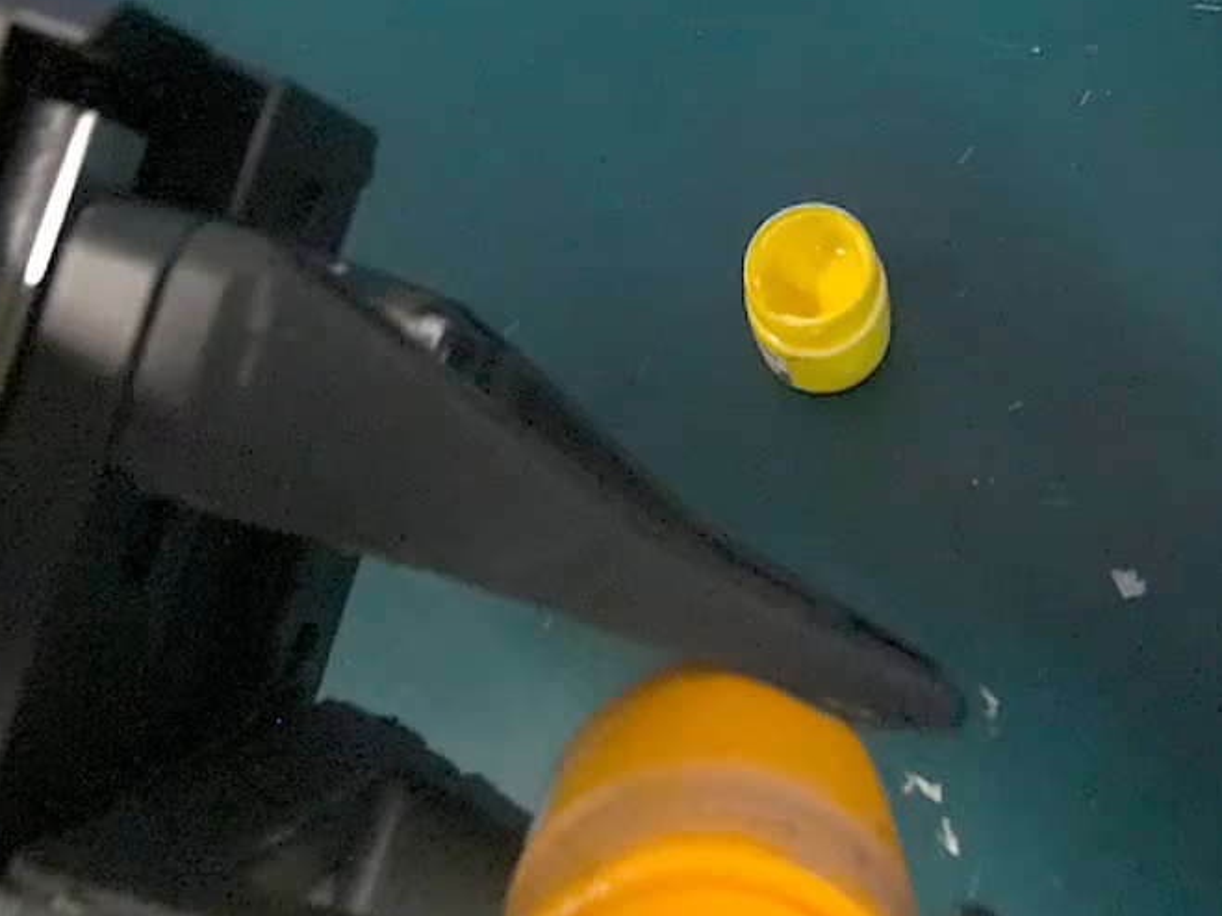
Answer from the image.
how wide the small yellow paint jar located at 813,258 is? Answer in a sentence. My estimate is 3.2 cm.
